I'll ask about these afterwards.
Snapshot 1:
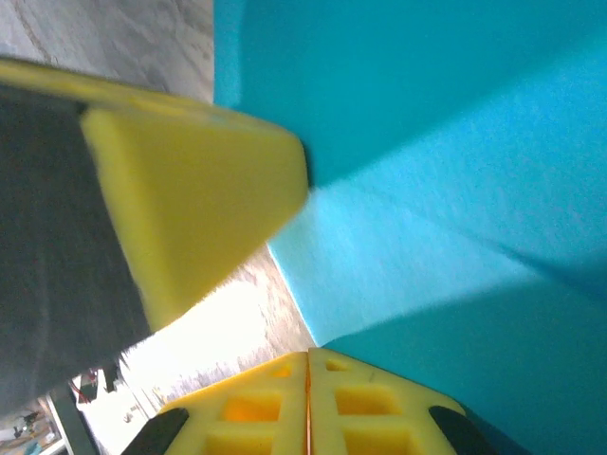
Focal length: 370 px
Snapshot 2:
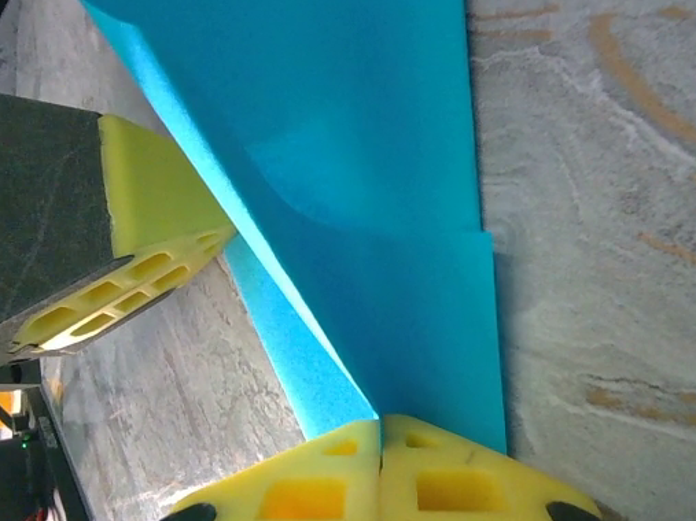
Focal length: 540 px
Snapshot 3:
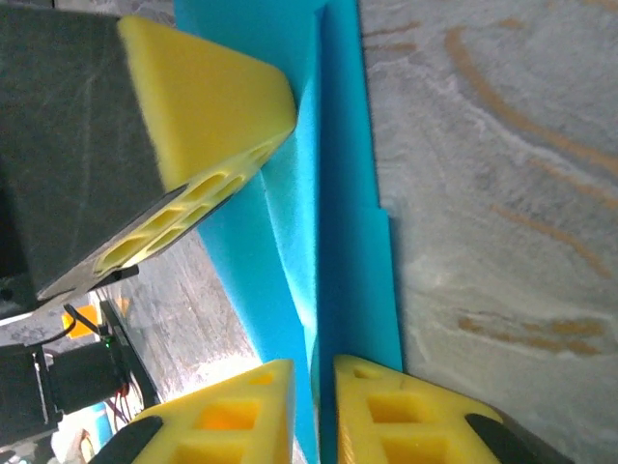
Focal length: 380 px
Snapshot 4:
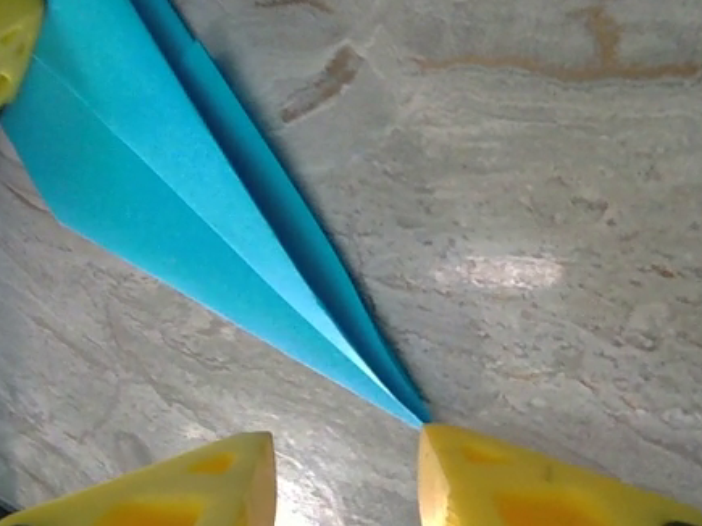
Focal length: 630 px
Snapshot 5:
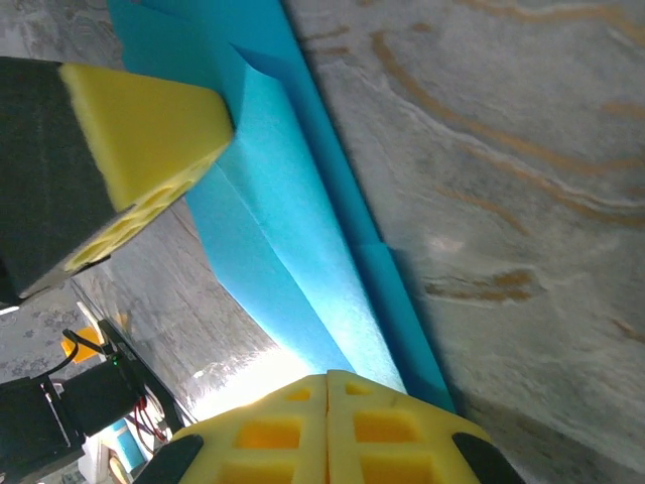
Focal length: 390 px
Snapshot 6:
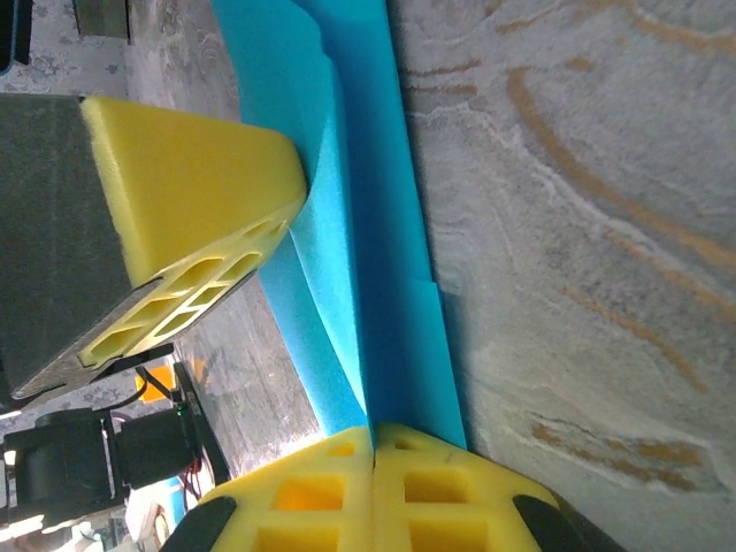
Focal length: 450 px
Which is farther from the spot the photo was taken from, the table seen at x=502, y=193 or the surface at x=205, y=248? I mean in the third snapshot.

Looks like the surface at x=205, y=248.

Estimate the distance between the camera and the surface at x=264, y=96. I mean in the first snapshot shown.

Roughly 3.2 in.

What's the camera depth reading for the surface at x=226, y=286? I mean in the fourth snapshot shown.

Somewhere near 6.3 in.

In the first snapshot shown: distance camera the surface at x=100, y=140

1.9 in.

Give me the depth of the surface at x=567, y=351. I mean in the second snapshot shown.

Maybe 2.9 in.

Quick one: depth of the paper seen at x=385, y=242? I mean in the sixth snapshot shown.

It's 3.4 in away.

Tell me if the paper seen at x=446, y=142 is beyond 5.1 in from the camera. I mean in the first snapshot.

no

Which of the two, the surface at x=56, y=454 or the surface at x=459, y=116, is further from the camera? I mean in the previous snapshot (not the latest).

The surface at x=56, y=454 lies farther out.

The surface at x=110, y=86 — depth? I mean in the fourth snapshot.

About 6.0 in from the camera.

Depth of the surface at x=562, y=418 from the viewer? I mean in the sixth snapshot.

2.4 in, roughly.

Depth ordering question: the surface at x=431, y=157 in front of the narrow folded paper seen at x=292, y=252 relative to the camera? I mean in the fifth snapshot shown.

yes

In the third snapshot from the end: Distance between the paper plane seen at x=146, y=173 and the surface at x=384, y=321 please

approx 2.9 in

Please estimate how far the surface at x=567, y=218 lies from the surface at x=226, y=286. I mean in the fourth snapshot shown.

Best guess: 3.5 in.

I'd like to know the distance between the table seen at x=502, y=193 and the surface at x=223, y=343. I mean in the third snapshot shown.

My estimate is 5.6 in.

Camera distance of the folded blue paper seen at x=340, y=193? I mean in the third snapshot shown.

I'd say 3.4 in.

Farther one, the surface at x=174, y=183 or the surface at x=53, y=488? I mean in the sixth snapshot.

The surface at x=53, y=488 is further.

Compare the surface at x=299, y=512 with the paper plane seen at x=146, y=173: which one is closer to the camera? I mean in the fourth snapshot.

The paper plane seen at x=146, y=173 is closest.

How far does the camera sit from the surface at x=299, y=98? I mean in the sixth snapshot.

Estimated at 3.8 in.

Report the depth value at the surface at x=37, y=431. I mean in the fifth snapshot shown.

Somewhere near 13.6 in.

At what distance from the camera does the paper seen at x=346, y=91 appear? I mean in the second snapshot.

Approximately 3.5 in.

